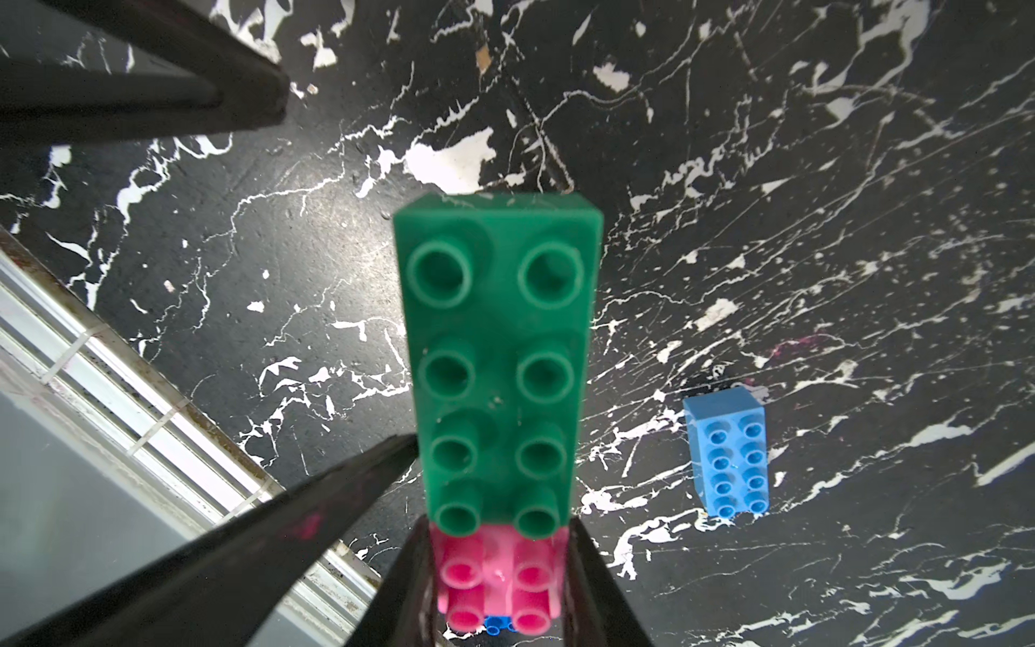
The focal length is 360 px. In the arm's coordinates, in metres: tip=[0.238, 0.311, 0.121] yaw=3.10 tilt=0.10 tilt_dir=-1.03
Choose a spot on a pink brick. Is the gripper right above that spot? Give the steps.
Pink brick: at (497, 571)
Where the gripper would land: (505, 533)
Offset right in the image: about -0.001 m
Offset up in the image: about 0.003 m
Image right, in the arm's axes = (cos(yaw), sin(yaw)) = (cos(3.10), sin(3.10)) = (-0.999, 0.042)
Image up, in the arm's axes = (-sin(yaw), cos(yaw)) = (-0.042, -0.999)
Move = offset right * image right + offset up * image up = -0.001 * (-0.999, 0.042) + 0.003 * (-0.042, -0.999) = (0.001, -0.003) m
Goal = tip + move = (0.238, 0.311) + (0.001, -0.003) = (0.239, 0.308) m
Distance to move = sqrt(0.001^2 + (-0.003)^2) = 0.003 m
Lined up (within 0.02 m)? 0.003 < 0.02, so yes
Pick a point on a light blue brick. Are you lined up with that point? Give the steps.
Light blue brick: at (724, 414)
Where the gripper would land: (505, 533)
Offset right in the image: about 0.105 m
Offset up in the image: about -0.021 m (measured in the arm's xy plane; from this camera angle, the point appears above the landing spot)
Image right, in the arm's axes = (cos(yaw), sin(yaw)) = (cos(3.10), sin(3.10)) = (-0.999, 0.042)
Image up, in the arm's axes = (-sin(yaw), cos(yaw)) = (-0.042, -0.999)
Move = offset right * image right + offset up * image up = 0.105 * (-0.999, 0.042) + (-0.021) * (-0.042, -0.999) = (-0.104, 0.025) m
Goal = tip + move = (0.238, 0.311) + (-0.104, 0.025) = (0.134, 0.336) m
Distance to move = sqrt((-0.104)^2 + 0.025^2) = 0.107 m
Lined up (within 0.02 m)? 0.107 >= 0.02, so no
